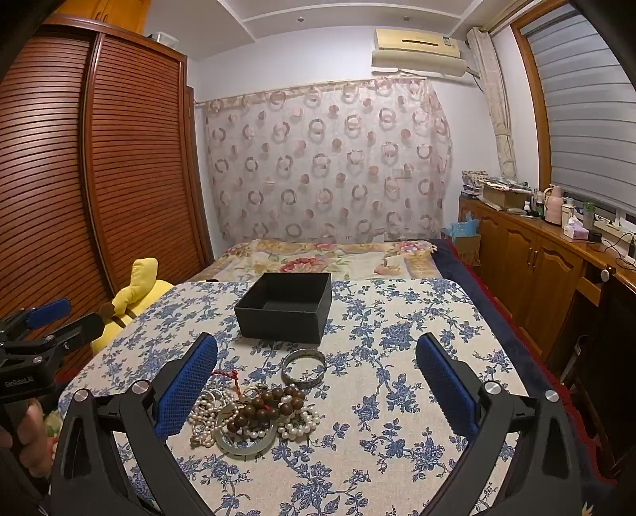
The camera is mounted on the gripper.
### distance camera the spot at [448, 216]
2.07 m

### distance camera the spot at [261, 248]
1.56 m

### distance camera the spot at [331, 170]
2.07 m

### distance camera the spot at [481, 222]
1.62 m

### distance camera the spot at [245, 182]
2.19 m

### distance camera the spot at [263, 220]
2.32 m

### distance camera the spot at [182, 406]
0.07 m

